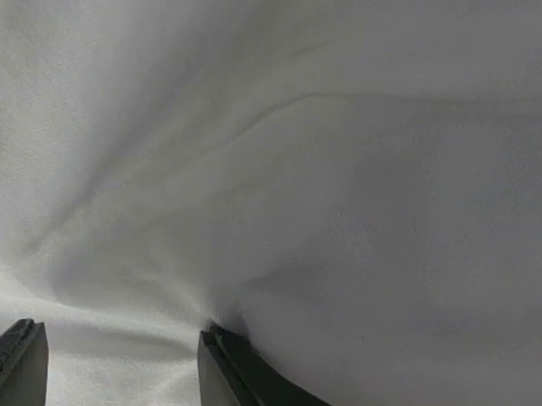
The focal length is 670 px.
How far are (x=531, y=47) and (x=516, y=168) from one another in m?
0.018

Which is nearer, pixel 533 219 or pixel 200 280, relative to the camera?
pixel 533 219

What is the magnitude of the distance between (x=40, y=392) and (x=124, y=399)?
0.036 m

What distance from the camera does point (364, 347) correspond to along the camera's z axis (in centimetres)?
13.2

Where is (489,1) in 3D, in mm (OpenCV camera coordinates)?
(27, -26, 95)

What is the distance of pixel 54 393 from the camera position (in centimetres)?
17.0

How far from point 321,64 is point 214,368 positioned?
5.7 centimetres

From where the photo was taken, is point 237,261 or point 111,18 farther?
point 237,261

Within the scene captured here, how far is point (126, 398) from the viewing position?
0.542 ft

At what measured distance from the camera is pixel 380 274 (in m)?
0.124

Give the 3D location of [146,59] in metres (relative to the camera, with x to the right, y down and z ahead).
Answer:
(-0.021, -0.024, 0.113)

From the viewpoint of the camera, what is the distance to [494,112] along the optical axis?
0.104 metres

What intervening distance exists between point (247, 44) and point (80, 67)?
0.031 m

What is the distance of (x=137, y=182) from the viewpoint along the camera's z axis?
13.0cm

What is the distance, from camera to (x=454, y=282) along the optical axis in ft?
0.394

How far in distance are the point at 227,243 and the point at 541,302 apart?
0.176ft

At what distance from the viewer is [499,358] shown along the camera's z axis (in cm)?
12.8

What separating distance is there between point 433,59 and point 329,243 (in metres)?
0.037

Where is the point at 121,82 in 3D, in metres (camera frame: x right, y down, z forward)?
(-0.026, -0.021, 0.117)

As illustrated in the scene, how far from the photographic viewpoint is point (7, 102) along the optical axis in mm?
126

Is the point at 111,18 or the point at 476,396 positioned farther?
the point at 476,396
